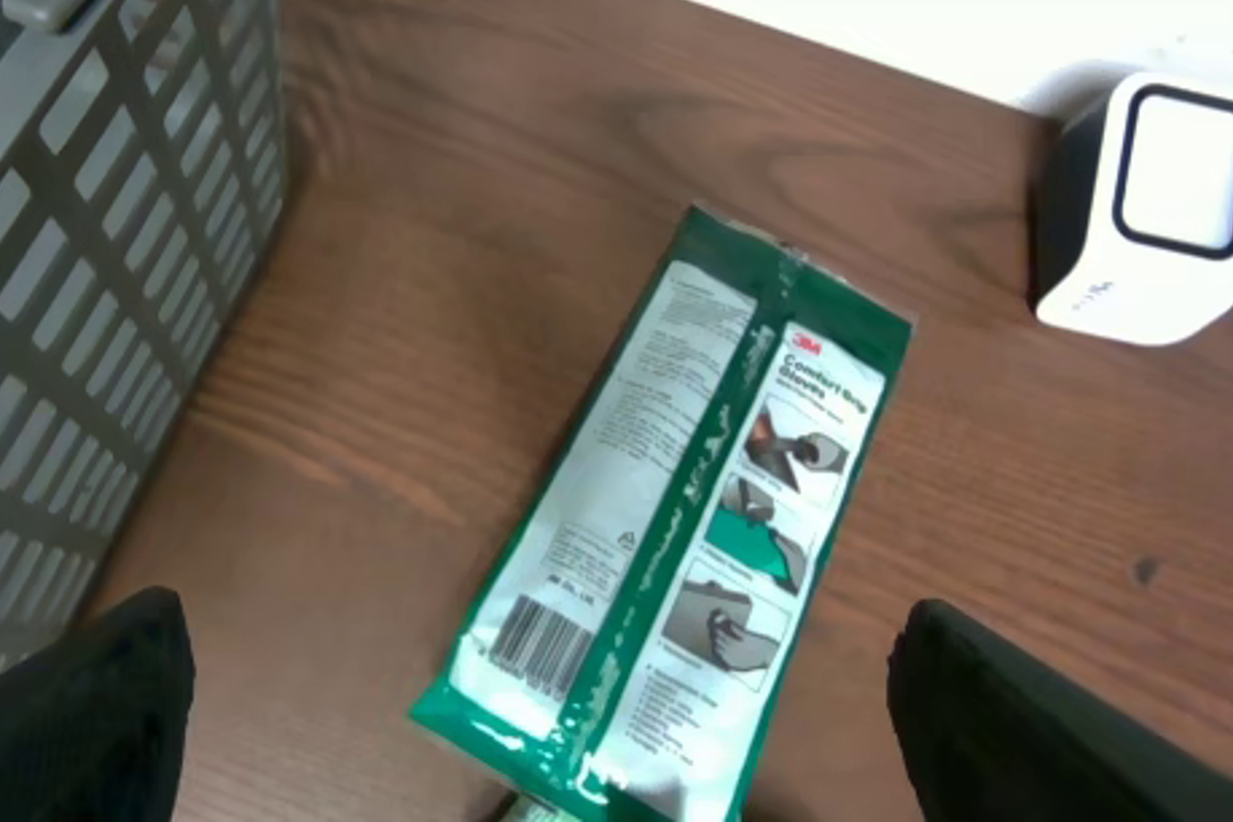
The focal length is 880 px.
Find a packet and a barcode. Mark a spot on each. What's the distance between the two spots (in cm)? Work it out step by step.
Packet: pixel (600, 691), depth: about 36.3 cm
Barcode: pixel (538, 648), depth: about 36.6 cm
Difference in the image plane: about 3.1 cm
Depth difference = 36.6 - 36.3 = 0.3 cm
Distance = sqrt(difference in the image plane^2 + depth difference^2) = sqrt(3.1^2 + 0.3^2) = 3.1 cm
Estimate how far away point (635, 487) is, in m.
0.406
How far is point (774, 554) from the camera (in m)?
0.407
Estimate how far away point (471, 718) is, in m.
0.353
